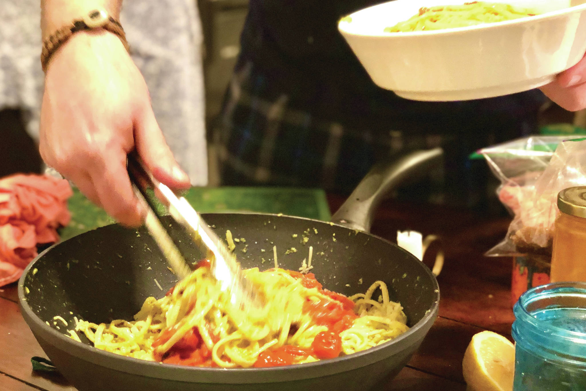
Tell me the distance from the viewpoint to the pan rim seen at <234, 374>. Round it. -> 22 inches
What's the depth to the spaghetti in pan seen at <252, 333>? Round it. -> 26 inches
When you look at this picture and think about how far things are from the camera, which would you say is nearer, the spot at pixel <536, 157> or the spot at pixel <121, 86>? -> the spot at pixel <121, 86>
